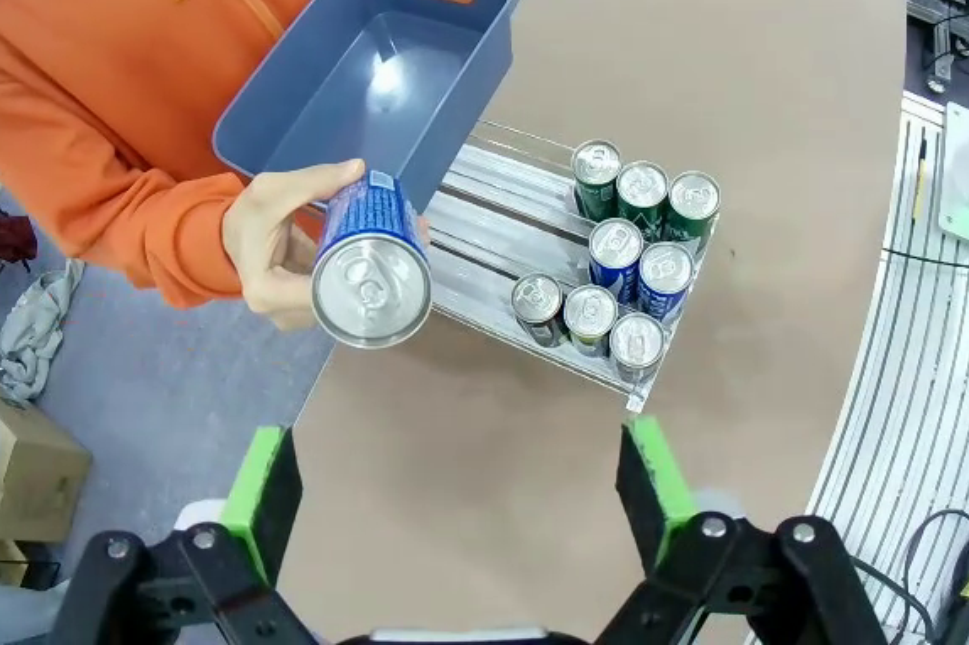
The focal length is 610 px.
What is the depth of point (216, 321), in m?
1.863
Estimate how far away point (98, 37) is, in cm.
45.8
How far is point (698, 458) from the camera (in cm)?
59.8
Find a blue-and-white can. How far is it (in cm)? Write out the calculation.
Location: (665, 269)
Edges: (640, 270), (687, 290)
Apparent size = sqrt((687 - 640)**2 + (290 - 270)**2) = 51 px
True size ~ 4.8 cm
Distance = focal length * true size / apparent size = 610 * 4.8 / 51 = 57.4 cm
